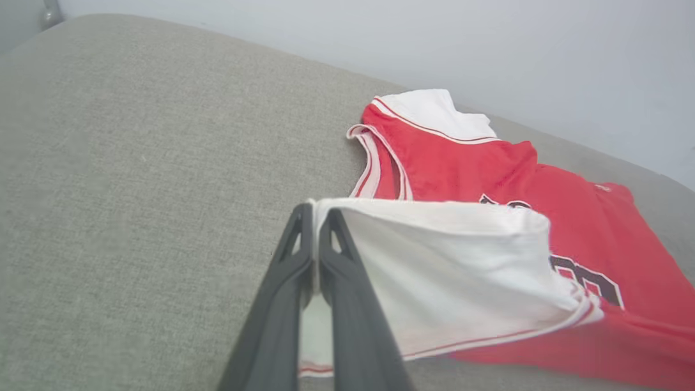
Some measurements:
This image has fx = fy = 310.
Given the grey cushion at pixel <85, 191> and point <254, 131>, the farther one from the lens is point <254, 131>.
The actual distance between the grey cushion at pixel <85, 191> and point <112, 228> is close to 1.5 inches.
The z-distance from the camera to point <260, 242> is 8.8 inches.
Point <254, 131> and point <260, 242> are 4.7 inches apart.
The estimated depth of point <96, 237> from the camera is 7.6 inches.
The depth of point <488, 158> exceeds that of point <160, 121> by 3.0 inches.
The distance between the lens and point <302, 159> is 11.3 inches.
